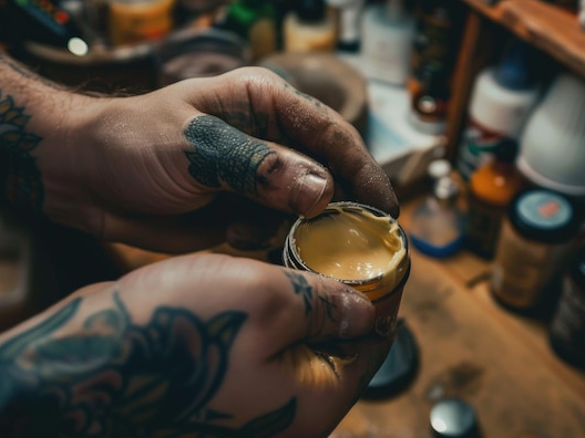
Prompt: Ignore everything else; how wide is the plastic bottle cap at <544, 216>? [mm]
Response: 44 millimeters.

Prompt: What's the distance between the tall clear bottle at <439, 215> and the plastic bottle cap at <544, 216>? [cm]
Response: 10.0 centimeters.

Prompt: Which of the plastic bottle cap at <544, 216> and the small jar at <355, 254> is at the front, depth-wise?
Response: The small jar.

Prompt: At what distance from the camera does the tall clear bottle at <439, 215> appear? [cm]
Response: 68.8 centimeters.

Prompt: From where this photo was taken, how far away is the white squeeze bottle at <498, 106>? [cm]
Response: 65.7 centimeters.

